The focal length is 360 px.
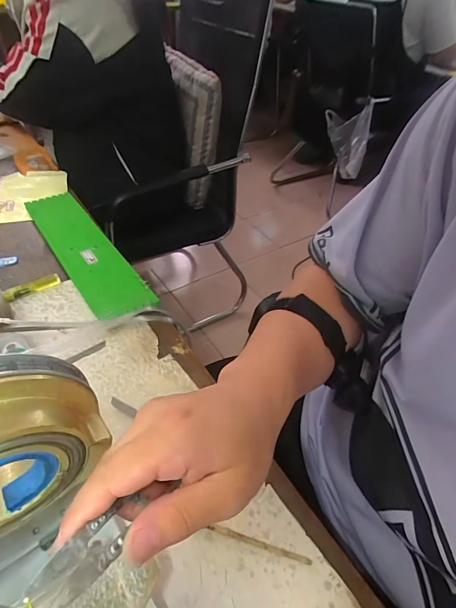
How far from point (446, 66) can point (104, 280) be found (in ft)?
6.181

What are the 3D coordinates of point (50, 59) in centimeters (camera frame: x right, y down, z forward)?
(-34.0, -46.9, 67.9)

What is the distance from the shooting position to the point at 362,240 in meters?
0.329

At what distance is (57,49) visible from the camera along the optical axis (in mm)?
664

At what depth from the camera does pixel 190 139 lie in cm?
100.0

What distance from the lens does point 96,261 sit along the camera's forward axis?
52.8cm

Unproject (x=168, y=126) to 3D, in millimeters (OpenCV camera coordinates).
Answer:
(-159, -478, 958)

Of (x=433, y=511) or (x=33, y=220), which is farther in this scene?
(x=33, y=220)

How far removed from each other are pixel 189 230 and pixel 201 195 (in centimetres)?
12.9

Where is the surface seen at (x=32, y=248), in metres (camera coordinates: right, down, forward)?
(-0.306, -0.086, 0.555)

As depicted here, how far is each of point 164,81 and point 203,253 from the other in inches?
33.76

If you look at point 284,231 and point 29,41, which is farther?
point 284,231

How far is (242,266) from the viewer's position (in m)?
1.620

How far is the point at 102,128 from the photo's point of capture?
881 mm

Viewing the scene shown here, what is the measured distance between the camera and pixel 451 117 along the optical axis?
0.243m

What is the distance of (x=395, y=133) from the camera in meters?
1.654

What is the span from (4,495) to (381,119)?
6.025ft

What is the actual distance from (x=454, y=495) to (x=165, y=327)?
1.095 ft

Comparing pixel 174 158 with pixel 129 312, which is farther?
pixel 174 158

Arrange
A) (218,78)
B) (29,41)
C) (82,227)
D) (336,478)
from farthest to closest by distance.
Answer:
1. (218,78)
2. (29,41)
3. (82,227)
4. (336,478)

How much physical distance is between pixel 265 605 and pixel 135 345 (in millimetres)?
283

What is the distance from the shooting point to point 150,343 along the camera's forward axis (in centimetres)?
44.2

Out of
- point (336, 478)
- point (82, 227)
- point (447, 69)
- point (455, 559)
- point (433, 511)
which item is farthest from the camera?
point (447, 69)
